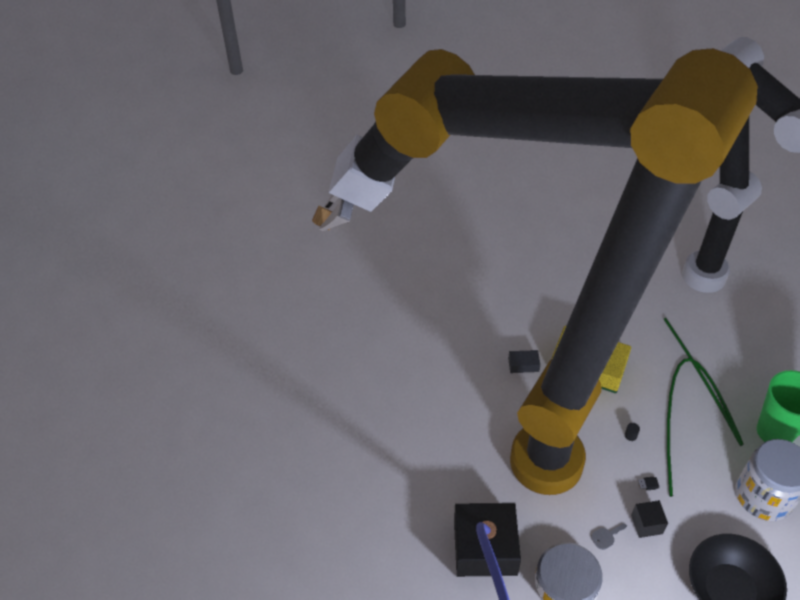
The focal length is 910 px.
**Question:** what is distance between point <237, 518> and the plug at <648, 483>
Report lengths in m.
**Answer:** 0.58 m

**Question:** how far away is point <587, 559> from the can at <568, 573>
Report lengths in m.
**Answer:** 0.03 m

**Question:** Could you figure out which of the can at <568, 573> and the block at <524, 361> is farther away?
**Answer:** the block

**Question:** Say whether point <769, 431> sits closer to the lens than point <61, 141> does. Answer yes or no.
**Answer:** yes

